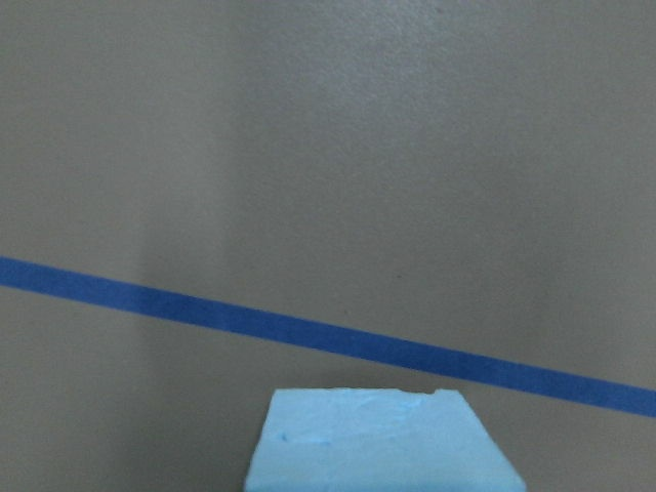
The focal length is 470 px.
[request] Please report the distance between the lens and the spot at column 335, row 148.
[a] 18.2 centimetres
[b] 10.3 centimetres
[reply] [a] 18.2 centimetres
[request] Q: distance between the spot at column 527, row 196 and the spot at column 495, row 135?
[a] 4.4 centimetres
[b] 1.0 centimetres
[c] 1.6 centimetres
[d] 2.7 centimetres
[reply] [d] 2.7 centimetres
[request] Give the depth of the spot at column 527, row 196 relative to the camera.
[a] 18.4 centimetres
[b] 12.6 centimetres
[reply] [a] 18.4 centimetres
